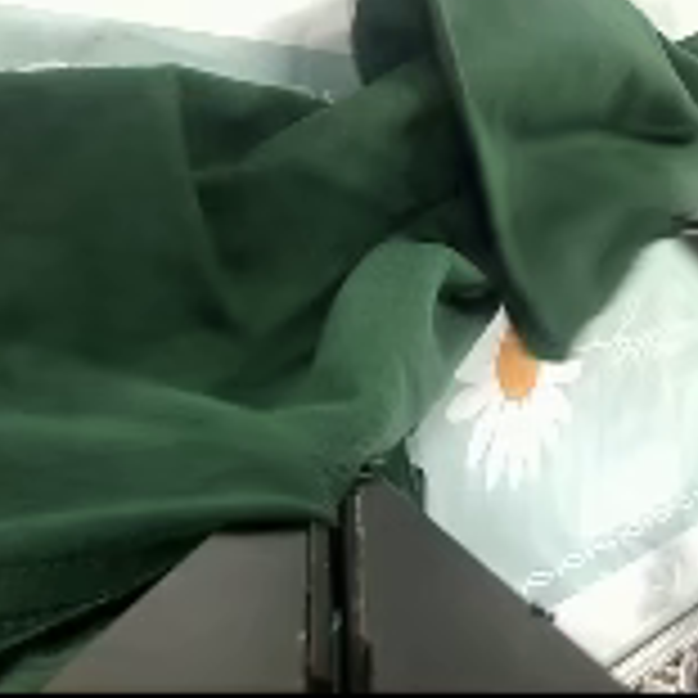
the spot at pixel (128, 69) or the spot at pixel (646, 632) farther away ... the spot at pixel (646, 632)
the spot at pixel (448, 403) or the spot at pixel (601, 443) farther away ... the spot at pixel (601, 443)
the spot at pixel (542, 565) or the spot at pixel (65, 164) farther away ... the spot at pixel (542, 565)
